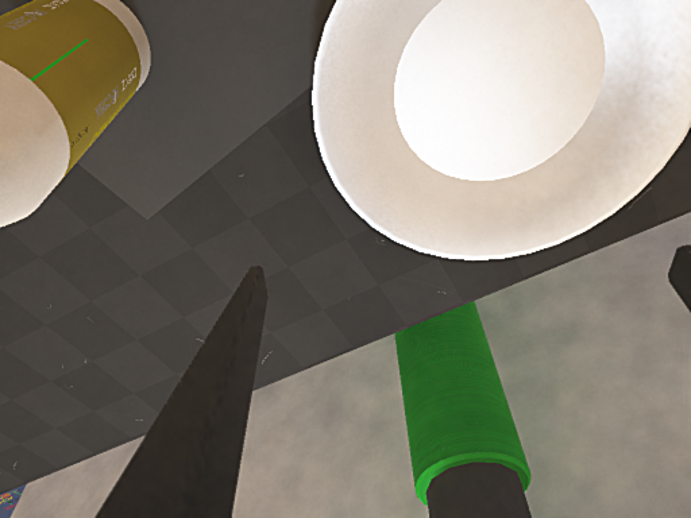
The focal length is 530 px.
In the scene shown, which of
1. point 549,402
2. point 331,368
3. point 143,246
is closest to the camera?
point 143,246

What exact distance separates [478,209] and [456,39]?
0.08 metres

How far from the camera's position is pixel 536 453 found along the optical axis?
532 millimetres

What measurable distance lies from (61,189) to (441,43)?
7.79 inches

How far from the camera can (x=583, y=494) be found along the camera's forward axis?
0.48 m

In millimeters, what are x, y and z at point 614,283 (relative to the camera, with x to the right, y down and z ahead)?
(321, 30, 628)

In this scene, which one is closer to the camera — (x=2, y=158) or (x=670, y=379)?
(x=2, y=158)

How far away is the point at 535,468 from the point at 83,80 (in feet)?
1.71

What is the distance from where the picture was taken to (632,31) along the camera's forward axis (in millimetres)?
217

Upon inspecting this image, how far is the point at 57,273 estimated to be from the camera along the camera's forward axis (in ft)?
0.98

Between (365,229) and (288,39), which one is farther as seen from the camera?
(365,229)

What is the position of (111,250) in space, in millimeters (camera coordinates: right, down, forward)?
(-129, -5, 290)

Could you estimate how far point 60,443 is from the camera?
39.6cm

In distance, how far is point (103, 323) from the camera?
32.3 centimetres

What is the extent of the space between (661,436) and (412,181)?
0.40 metres

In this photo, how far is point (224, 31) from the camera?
222mm

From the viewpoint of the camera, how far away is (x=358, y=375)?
0.74 m
